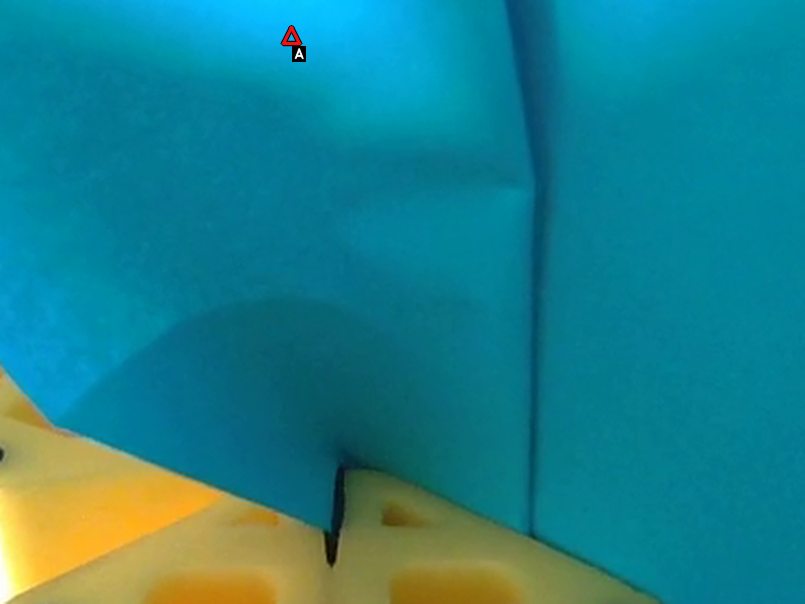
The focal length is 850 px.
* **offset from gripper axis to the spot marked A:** 0.1 in to the left, then 2.2 in up
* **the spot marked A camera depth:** 2.5 in
